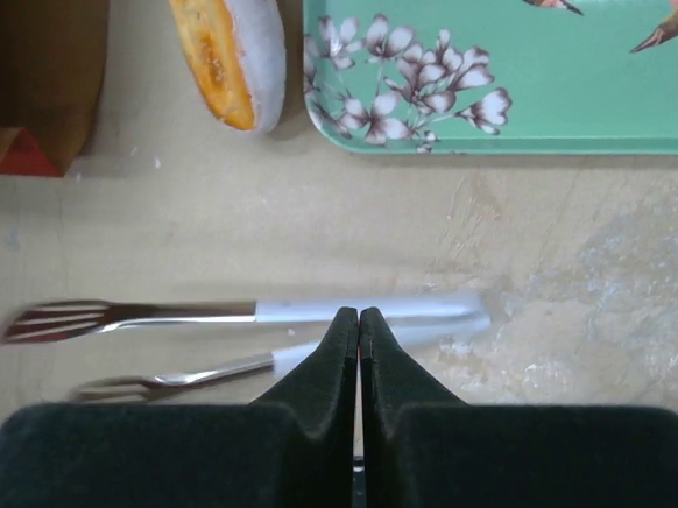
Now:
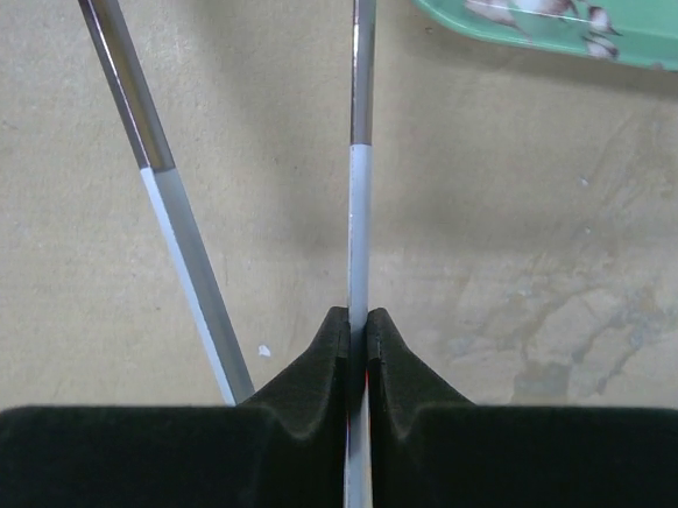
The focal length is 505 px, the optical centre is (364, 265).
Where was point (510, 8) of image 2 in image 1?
[386, 138]
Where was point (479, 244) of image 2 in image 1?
[398, 258]
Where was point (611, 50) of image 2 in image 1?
[428, 149]
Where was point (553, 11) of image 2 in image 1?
[407, 136]
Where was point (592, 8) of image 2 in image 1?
[425, 132]
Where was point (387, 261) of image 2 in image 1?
[350, 271]
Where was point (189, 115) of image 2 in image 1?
[249, 208]
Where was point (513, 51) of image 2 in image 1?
[394, 157]
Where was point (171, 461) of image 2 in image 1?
on the gripper
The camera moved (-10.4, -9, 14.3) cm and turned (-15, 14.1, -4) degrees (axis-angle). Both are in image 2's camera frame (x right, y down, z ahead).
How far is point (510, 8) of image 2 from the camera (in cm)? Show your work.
Match in image 1: (386, 138)
Lens distortion: small
Without the rotation = (386, 138) rotated by (15, -14.1, 4) degrees = (270, -23)
Shift in x = 270 − 510 = -240 px
Pixels from centre = 270 − 364 = -94 px
Depth = (focal length × move right − pixels from centre × move ahead) ÷ shift = (505 × (-10.4) − (-94) × 14.3) ÷ (-240) = (-5252 − (-1344.2)) ÷ (-240) = -3907.8 ÷ (-240) = 16.3 cm
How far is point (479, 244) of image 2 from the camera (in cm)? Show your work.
Match in image 1: (398, 258)
Lens distortion: small
Without the rotation = (398, 258) rotated by (15, -14.1, 4) degrees = (276, 119)
Shift in x = 276 − 479 = -203 px
Pixels from centre = 276 − 364 = -88 px
Depth = (focal length × move right − pixels from centre × move ahead) ÷ shift = (505 × (-10.4) − (-88) × 14.3) ÷ (-203) = (-5252 − (-1258.4)) ÷ (-203) = -3993.6 ÷ (-203) = 19.7 cm
